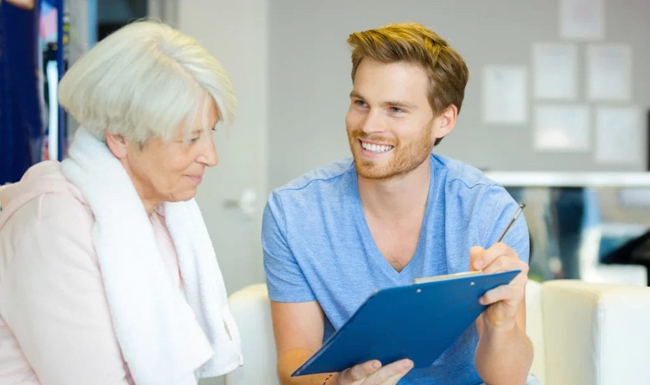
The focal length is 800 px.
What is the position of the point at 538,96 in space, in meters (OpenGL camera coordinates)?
(1.15, 0.51, -4.27)

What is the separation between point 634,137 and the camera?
4.31 metres

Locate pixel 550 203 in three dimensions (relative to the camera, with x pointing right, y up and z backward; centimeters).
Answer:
(97, -5, -344)

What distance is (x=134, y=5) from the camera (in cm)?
423

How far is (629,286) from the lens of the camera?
1.77 m

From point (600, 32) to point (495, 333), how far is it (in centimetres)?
323

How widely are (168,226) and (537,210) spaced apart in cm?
229

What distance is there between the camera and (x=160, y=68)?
1.26 m

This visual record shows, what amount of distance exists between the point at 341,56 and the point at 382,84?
8.11 feet

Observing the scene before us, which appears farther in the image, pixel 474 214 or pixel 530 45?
pixel 530 45

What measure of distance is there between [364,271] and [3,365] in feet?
2.54

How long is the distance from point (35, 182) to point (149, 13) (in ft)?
10.00

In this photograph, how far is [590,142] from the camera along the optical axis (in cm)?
430

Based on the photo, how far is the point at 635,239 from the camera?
3496 mm

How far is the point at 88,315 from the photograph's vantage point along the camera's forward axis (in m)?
1.19

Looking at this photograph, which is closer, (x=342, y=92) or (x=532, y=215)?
(x=532, y=215)

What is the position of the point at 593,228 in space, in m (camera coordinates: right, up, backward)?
(1.17, -0.16, -3.48)

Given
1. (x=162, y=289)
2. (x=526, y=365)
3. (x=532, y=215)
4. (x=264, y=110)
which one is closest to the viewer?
(x=162, y=289)

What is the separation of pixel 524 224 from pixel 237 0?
266 cm

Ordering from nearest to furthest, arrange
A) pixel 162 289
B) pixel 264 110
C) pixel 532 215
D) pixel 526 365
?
pixel 162 289 → pixel 526 365 → pixel 532 215 → pixel 264 110

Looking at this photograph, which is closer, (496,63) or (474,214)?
(474,214)

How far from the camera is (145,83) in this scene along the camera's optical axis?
1.24 metres

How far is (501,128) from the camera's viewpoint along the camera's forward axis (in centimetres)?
424
